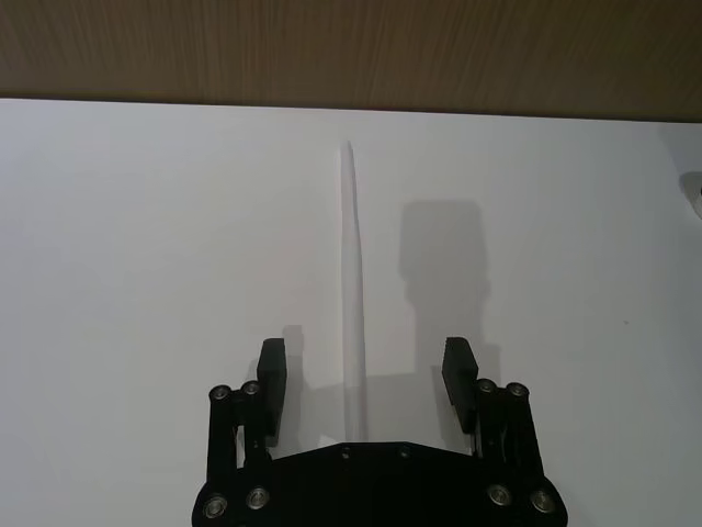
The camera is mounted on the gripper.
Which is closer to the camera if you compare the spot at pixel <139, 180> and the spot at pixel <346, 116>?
the spot at pixel <139, 180>

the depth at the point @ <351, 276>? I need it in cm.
22.4 cm

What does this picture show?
A black two-jawed gripper is open above a white surface with a long, thin white object lying on it, and a brown wood-grain surface runs along the top.

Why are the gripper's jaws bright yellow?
The gripper's jaws aren't yellow; they are black.

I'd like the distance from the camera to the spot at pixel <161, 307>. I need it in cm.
19.5 cm

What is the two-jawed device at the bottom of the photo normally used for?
It is a gripper, normally used for grasping and holding objects.

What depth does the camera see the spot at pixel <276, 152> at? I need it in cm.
29.1 cm

